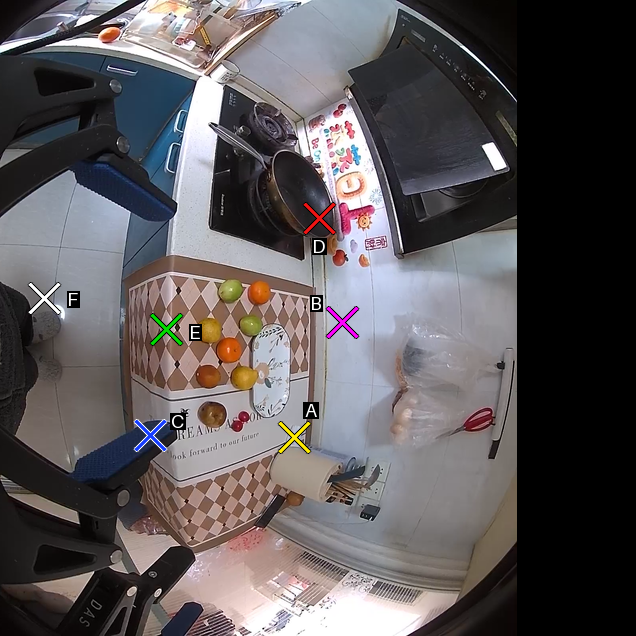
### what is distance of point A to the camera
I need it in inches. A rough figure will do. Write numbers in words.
thirty-one inches

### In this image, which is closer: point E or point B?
point E

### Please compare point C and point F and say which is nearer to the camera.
point C

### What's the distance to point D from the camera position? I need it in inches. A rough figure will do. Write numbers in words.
twenty-nine inches

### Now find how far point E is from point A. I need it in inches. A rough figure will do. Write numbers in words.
twenty-three inches

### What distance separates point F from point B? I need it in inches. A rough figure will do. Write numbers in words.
fifty-two inches

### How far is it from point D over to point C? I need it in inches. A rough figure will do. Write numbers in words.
thirty-two inches

